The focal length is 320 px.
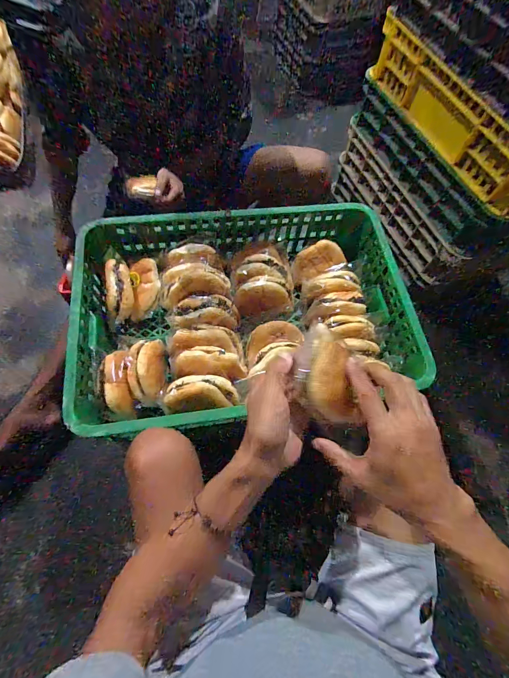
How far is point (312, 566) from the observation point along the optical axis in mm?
454

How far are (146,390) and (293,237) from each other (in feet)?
1.515

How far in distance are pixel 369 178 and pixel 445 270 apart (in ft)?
1.286

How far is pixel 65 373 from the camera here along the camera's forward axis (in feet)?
1.641

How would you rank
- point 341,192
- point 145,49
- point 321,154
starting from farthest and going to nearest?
point 341,192, point 321,154, point 145,49

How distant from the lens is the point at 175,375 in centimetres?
61.8

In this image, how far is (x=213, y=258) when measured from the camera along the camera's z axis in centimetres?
69.9

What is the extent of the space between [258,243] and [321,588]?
2.077 ft

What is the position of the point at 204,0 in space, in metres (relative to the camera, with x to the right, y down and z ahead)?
(-0.094, -0.633, 0.590)

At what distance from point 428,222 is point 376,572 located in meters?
0.852

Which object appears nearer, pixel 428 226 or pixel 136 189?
pixel 136 189

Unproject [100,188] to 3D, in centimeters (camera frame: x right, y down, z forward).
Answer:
(-29.8, -29.3, 61.2)

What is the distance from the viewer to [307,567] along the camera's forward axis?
455 mm

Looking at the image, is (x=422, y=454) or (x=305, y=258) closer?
(x=422, y=454)

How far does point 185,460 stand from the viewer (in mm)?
471

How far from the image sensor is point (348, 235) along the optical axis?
724 millimetres

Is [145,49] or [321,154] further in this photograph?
[321,154]

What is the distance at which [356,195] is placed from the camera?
1114 mm

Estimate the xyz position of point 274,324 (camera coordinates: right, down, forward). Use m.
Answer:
(0.042, -0.030, 0.654)

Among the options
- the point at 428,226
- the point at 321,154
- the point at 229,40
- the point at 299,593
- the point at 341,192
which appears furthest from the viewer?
the point at 341,192

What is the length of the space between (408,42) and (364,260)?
54.6 centimetres

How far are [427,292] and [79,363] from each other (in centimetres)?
92.8

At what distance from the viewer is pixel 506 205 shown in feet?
2.223
